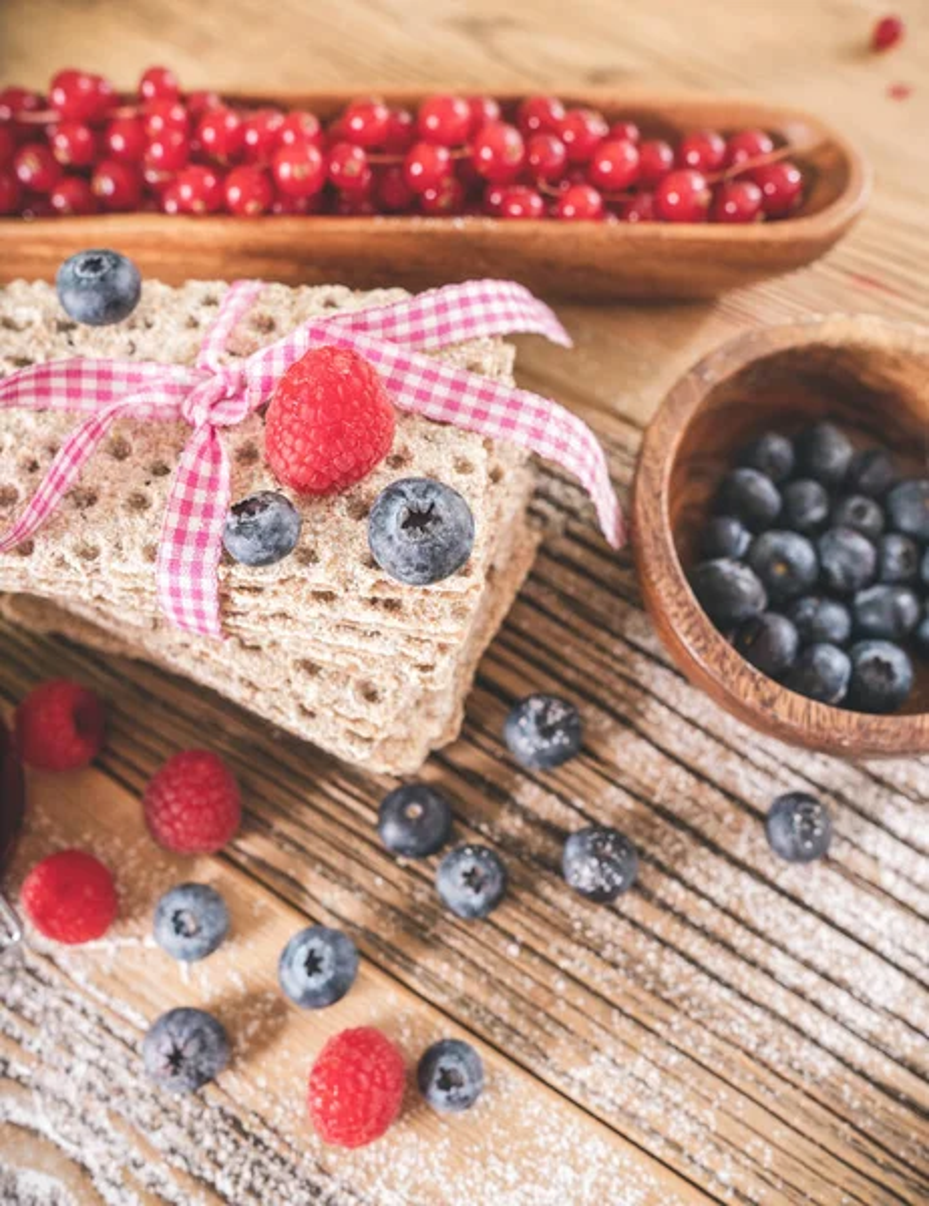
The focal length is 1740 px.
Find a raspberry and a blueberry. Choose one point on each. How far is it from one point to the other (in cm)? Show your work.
Raspberry: pixel (328, 423), depth ≈ 25.8 cm
Blueberry: pixel (421, 531), depth ≈ 25.5 cm
Difference across the image ≈ 2.1 cm
Depth difference = 25.8 - 25.5 = 0.3 cm
Distance = √(difference across the image² + depth difference²) = √(2.1² + 0.3²) = 2.1 cm
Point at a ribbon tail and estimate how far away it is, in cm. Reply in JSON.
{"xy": [196, 535], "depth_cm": 26.4}
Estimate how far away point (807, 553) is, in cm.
30.5
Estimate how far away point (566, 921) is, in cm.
30.6
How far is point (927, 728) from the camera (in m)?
0.275
